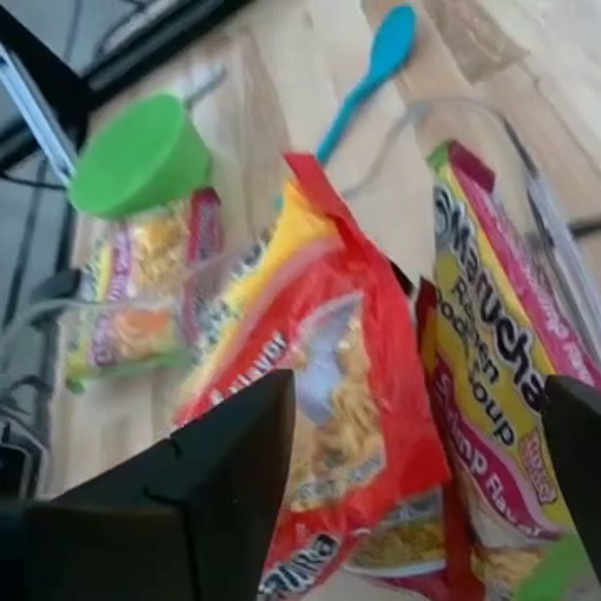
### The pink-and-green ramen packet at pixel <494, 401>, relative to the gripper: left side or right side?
right

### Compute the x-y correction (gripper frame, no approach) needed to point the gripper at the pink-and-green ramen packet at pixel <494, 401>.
2.7 centimetres right / 3.1 centimetres down

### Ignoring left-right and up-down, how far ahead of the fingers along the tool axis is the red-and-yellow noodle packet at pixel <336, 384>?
2.5 centimetres

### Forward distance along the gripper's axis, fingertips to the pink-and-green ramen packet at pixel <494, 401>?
4.9 centimetres

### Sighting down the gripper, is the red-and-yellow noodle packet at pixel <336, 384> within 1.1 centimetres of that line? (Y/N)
N

